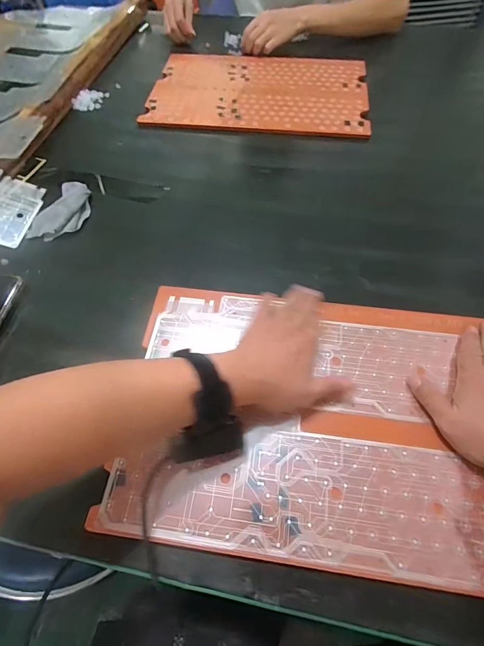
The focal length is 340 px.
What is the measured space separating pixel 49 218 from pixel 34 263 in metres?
0.085

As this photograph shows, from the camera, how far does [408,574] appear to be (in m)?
0.295

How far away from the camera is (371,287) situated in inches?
18.48

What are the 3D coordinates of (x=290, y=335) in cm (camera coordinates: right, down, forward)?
(5.2, 1.4, 36.8)

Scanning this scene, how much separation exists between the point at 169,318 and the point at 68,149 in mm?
434

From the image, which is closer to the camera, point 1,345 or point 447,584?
point 447,584

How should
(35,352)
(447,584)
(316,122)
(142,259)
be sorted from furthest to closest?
(316,122) → (142,259) → (35,352) → (447,584)

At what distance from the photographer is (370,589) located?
29.8 cm

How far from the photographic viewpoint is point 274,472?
338 millimetres

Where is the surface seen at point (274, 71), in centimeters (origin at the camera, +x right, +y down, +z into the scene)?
(6.9, -53.7, 73.1)

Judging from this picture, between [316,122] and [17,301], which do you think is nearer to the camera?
[17,301]

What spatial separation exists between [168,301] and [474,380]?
1.178ft

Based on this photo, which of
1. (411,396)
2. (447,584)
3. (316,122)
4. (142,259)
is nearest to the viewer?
(447,584)

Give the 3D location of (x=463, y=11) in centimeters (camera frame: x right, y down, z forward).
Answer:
(102.3, -143.6, 158.1)

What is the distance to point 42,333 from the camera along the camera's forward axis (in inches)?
17.46

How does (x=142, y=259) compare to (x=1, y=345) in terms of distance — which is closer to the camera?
(x=1, y=345)

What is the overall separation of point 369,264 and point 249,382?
264mm

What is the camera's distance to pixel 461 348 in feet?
1.293

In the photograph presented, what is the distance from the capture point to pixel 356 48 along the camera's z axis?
0.867 metres

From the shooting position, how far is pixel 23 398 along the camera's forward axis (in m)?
0.223

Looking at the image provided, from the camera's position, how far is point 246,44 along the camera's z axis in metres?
0.746

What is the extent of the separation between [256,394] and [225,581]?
0.168m

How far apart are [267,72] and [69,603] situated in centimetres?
99.5
